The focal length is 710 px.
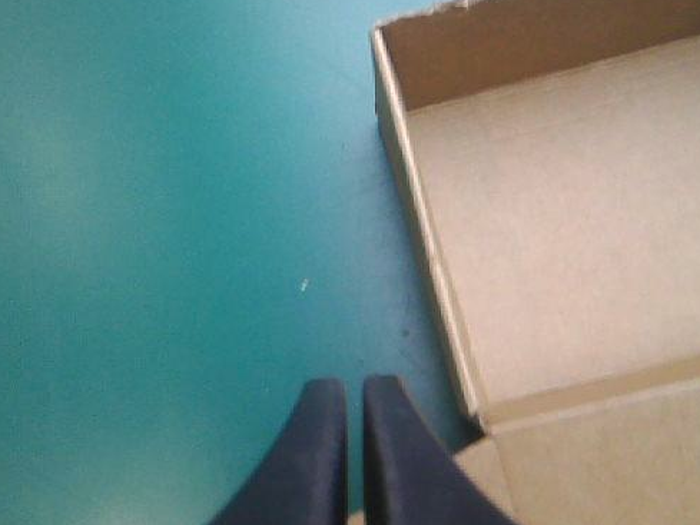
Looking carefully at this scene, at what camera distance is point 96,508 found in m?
0.385

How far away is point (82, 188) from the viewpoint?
0.427 m

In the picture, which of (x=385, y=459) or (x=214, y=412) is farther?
(x=214, y=412)

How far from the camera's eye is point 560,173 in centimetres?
39.0

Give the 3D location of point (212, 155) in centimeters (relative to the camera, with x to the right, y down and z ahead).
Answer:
(-8.3, -6.5, 42.3)

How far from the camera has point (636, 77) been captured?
0.398 meters

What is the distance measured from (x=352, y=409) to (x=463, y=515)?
309 mm

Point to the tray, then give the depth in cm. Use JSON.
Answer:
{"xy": [610, 221], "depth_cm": 38.2}

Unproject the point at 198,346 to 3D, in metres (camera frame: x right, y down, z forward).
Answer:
(-0.085, 0.047, 0.399)

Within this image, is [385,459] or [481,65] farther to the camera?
[481,65]

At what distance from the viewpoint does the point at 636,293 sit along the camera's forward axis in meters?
0.372

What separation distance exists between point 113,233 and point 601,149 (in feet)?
0.930

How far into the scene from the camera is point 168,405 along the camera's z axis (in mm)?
393

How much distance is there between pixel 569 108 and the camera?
398mm

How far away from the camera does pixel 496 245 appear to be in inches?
15.16

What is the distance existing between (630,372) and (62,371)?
30.7cm

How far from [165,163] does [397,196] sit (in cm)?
14.1
